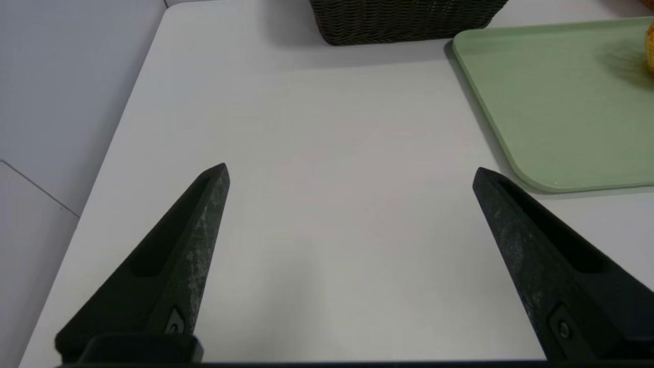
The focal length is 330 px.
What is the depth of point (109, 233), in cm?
30.6
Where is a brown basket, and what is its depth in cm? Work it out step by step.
Location: (355, 22)
Opposite edges: (317, 22), (489, 22)
Size in the image = 489 - 317 = 172 px
Physical size ≈ 23.5 cm
Depth = focal length · physical size / size in the image = 330 · 23.5 / 172 = 45.1 cm
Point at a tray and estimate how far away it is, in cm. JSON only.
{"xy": [562, 78], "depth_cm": 39.6}
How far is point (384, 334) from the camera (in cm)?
24.6
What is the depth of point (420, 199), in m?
0.312
